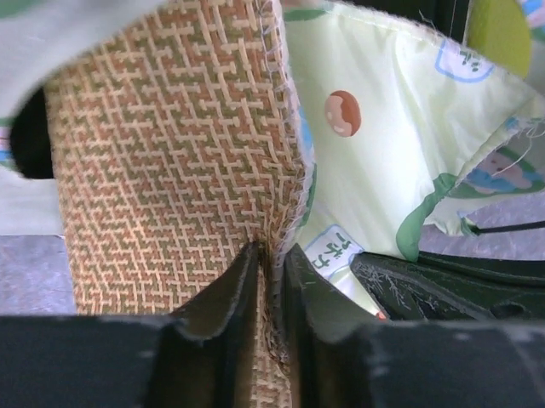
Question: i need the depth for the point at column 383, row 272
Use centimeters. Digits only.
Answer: 16

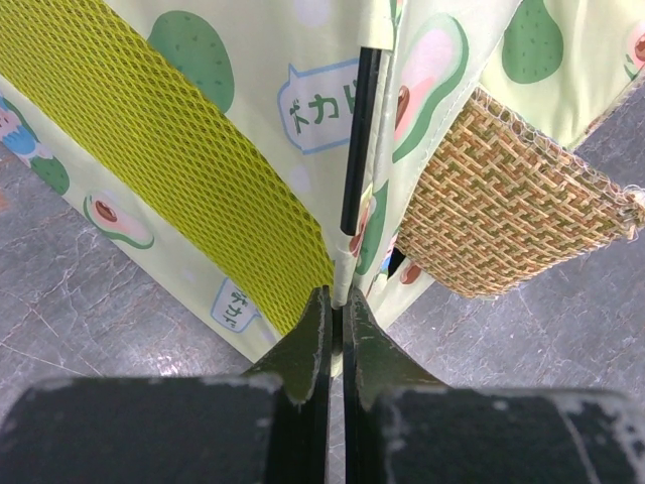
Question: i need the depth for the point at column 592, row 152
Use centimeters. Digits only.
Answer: 34

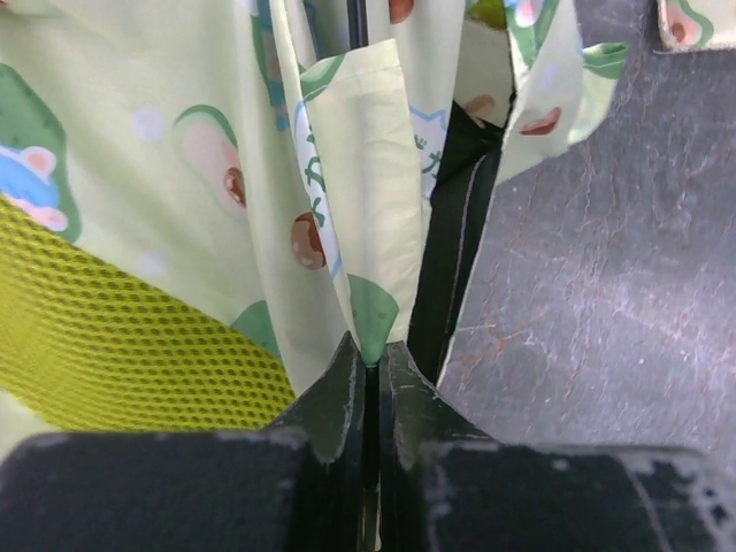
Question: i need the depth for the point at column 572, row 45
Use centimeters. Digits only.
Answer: 16

